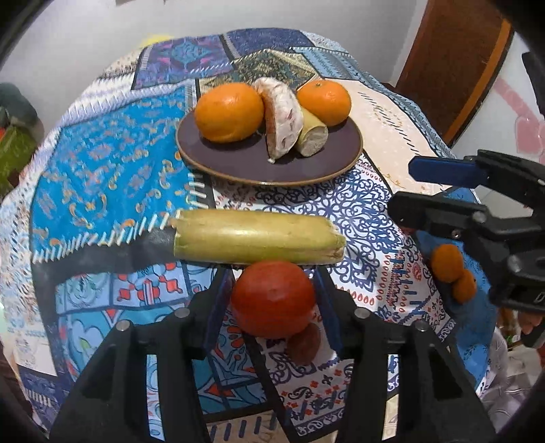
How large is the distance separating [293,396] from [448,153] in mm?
409

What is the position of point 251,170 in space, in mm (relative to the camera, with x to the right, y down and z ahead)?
(-18, -41, 172)

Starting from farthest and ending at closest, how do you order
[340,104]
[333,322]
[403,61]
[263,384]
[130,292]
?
1. [403,61]
2. [340,104]
3. [130,292]
4. [263,384]
5. [333,322]

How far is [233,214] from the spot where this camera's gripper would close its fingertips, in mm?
46

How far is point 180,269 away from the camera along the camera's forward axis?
13.5cm

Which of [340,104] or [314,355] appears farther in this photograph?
[340,104]

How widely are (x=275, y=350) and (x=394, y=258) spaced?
0.391 feet

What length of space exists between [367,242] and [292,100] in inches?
5.32

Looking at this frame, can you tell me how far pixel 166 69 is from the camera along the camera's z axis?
0.291 metres

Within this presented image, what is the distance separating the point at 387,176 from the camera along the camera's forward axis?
202 millimetres

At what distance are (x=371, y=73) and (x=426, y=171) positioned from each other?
2.087 m

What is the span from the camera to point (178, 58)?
313 mm

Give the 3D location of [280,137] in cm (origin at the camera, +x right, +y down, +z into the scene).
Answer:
(0.6, -6.7, 16.0)

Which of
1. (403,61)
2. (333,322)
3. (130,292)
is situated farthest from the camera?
(403,61)

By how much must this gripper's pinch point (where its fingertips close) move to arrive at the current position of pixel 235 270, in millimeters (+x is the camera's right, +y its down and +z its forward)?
(-26, 0, 9)

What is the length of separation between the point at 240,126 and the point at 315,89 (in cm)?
9.7

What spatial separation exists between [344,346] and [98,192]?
0.761 ft

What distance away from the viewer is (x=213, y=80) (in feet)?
0.980

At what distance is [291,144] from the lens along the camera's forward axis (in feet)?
0.541

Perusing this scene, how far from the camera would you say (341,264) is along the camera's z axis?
150mm

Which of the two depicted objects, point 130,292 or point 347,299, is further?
point 130,292

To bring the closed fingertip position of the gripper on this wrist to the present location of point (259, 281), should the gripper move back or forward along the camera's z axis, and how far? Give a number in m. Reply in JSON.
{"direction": "back", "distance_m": 0.026}

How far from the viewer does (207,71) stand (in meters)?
0.317

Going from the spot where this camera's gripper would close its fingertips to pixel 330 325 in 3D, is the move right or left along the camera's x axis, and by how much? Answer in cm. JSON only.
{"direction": "right", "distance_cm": 2.5}

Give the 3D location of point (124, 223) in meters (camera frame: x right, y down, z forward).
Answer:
(-0.129, 0.003, 0.148)

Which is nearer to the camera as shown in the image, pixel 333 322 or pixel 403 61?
pixel 333 322

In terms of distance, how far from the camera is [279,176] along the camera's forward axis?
16.9 cm
